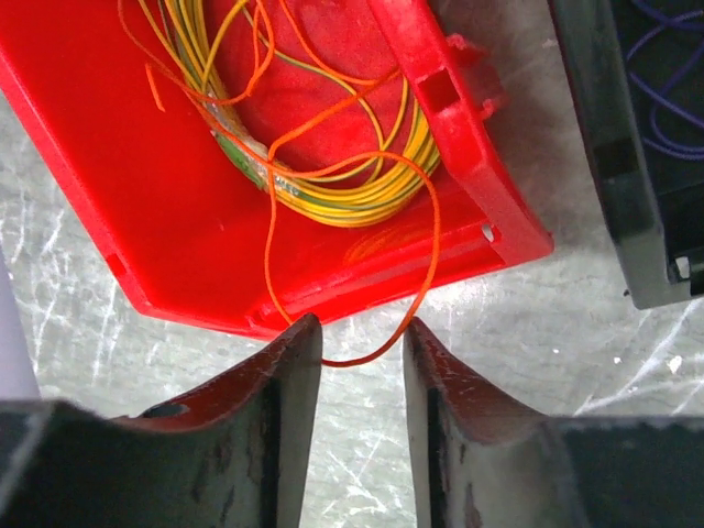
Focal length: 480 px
<question>Can you tell how far the surface at (414, 171) is from the camera? Answer in cm.</question>
<answer>16.9cm.</answer>
<question>The surface at (186, 124) or the surface at (97, 119): which one is farther away from the camera?</question>
<answer>The surface at (186, 124).</answer>
<question>Is it the surface at (498, 62) or the surface at (419, 385) that's closer to the camera?</question>
<answer>The surface at (419, 385).</answer>
<question>Need depth of the surface at (361, 147) from the camera. Answer in cm.</question>
<answer>18.7cm.</answer>
